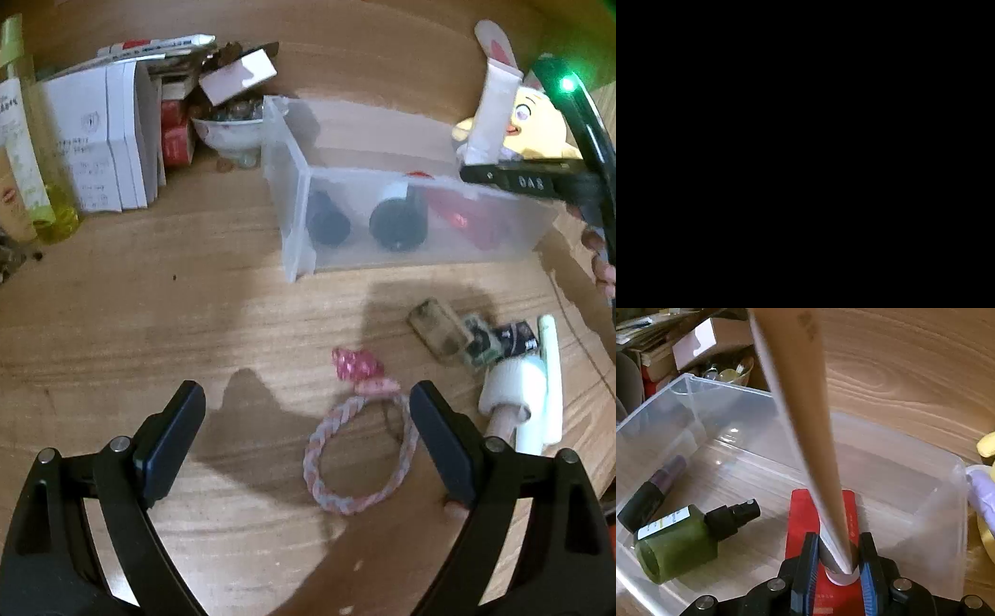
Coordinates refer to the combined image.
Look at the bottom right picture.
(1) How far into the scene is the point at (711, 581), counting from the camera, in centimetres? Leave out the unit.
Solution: 14.8
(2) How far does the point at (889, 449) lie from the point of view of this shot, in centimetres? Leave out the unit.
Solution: 15.9
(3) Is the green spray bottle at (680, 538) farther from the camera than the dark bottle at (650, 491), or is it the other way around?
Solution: dark bottle
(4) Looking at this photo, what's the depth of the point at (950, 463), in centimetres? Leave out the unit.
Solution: 14.2
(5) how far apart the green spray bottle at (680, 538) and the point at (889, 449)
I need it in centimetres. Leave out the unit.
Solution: 15.5
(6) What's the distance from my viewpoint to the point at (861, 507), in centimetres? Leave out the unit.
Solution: 19.4
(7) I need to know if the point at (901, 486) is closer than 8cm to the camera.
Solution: no
